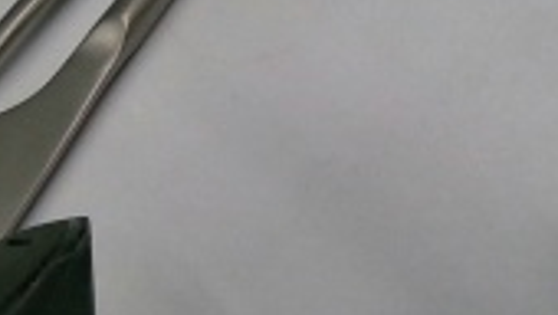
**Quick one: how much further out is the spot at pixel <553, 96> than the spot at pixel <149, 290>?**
0.022 m

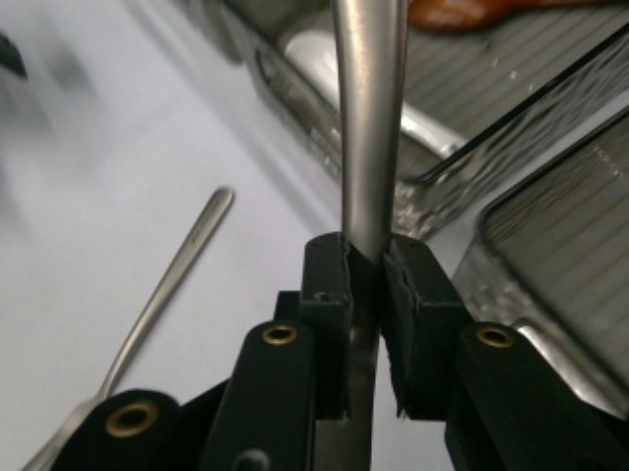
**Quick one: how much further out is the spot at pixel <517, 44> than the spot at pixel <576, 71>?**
0.100 m

